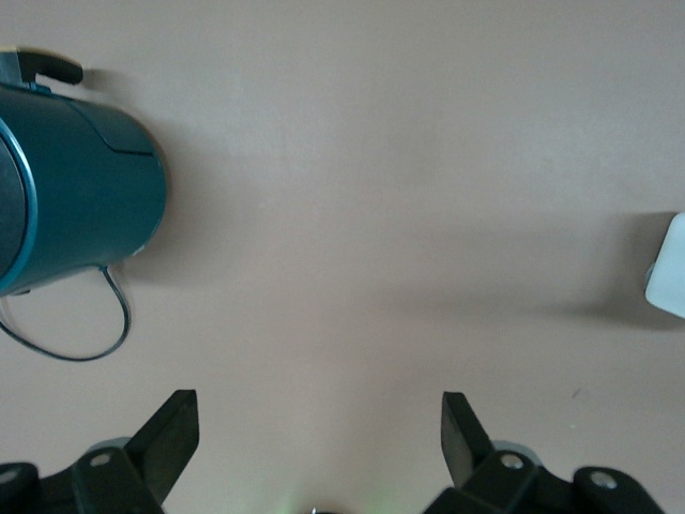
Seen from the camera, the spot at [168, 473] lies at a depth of 0.12 m.
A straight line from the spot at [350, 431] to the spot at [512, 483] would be 0.62 m long.
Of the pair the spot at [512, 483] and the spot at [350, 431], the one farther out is the spot at [350, 431].
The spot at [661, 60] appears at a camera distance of 0.56 m.
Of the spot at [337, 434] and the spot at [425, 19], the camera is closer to the spot at [425, 19].
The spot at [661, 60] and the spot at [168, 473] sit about 0.73 m from each other.
